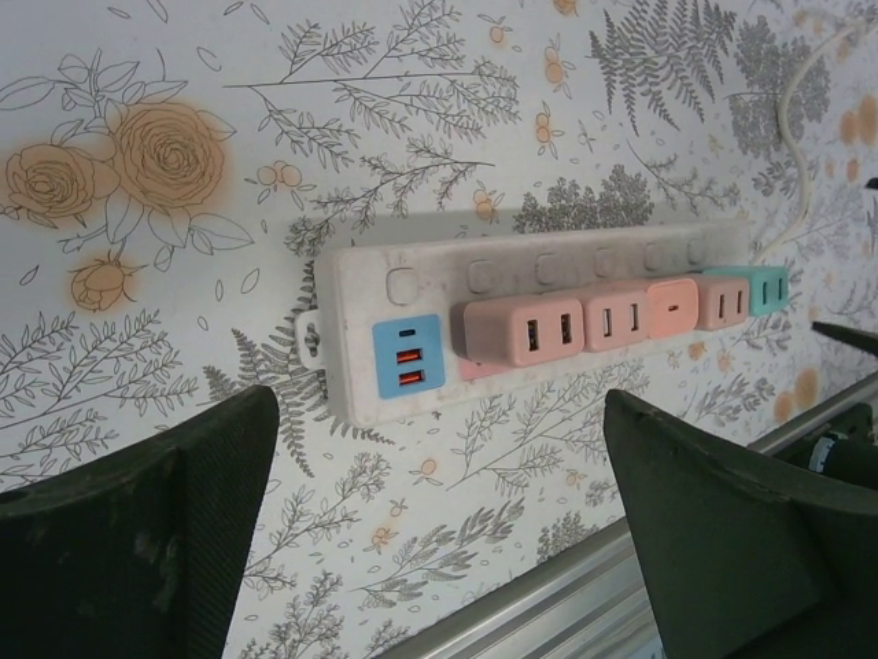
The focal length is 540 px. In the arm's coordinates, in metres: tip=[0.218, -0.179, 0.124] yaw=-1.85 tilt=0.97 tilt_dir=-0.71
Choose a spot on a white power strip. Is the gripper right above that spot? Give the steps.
White power strip: at (366, 284)
Where the gripper would land: (316, 367)
Gap right in the image ≈ 0.015 m
Gap up in the image ≈ 0.036 m
Image right, in the arm's axes = (cos(yaw), sin(yaw)) = (cos(-1.85), sin(-1.85)) = (-0.276, -0.961)
Image up, in the arm's axes = (-sin(yaw), cos(yaw)) = (0.961, -0.276)
Move = gap right * image right + gap up * image up = 0.015 * (-0.276, -0.961) + 0.036 * (0.961, -0.276) = (0.030, -0.024) m
Goal = tip + move = (0.218, -0.179) + (0.030, -0.024) = (0.248, -0.203) m
Distance to move = sqrt(0.030^2 + (-0.024)^2) = 0.038 m
Lined up (within 0.02 m)? 0.038 >= 0.02, so no
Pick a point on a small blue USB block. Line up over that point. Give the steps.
Small blue USB block: at (409, 364)
Where the gripper would land: (316, 367)
Gap right in the image ≈ 0.036 m
Gap up in the image ≈ 0.002 m
Image right, in the arm's axes = (cos(yaw), sin(yaw)) = (cos(-1.85), sin(-1.85)) = (-0.276, -0.961)
Image up, in the arm's axes = (-sin(yaw), cos(yaw)) = (0.961, -0.276)
Move = gap right * image right + gap up * image up = 0.036 * (-0.276, -0.961) + 0.002 * (0.961, -0.276) = (-0.008, -0.035) m
Goal = tip + move = (0.218, -0.179) + (-0.008, -0.035) = (0.210, -0.214) m
Distance to move = sqrt((-0.008)^2 + (-0.035)^2) = 0.036 m
Lined up before the move (within 0.02 m)? 0.036 >= 0.02, so no
